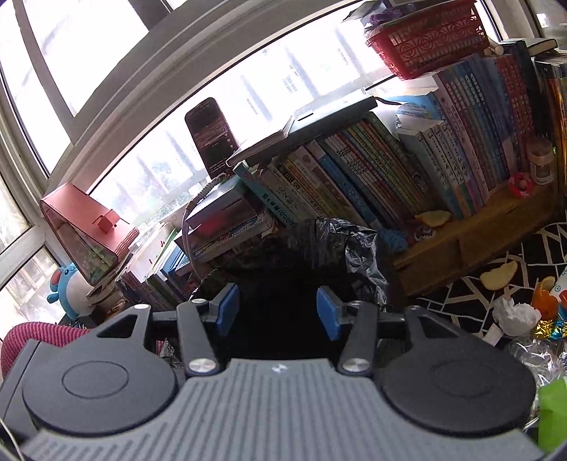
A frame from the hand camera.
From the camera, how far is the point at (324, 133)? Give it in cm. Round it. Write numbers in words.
Thirty-six centimetres
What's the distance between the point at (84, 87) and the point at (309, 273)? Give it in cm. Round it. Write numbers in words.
Sixty-five centimetres
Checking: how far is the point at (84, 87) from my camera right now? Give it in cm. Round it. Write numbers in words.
Forty-three centimetres
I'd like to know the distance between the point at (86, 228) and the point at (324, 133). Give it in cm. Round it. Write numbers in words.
Fifty centimetres
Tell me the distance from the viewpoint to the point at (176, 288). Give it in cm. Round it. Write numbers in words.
Forty-five centimetres
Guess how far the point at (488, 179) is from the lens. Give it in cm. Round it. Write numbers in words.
Thirty-three centimetres
